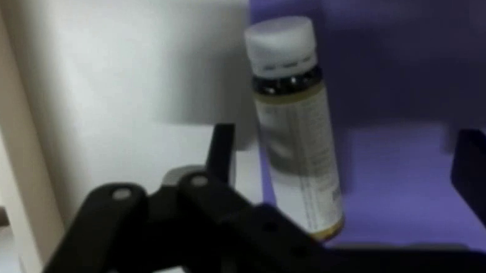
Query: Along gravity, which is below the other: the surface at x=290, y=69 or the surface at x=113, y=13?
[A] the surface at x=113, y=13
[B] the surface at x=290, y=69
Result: A
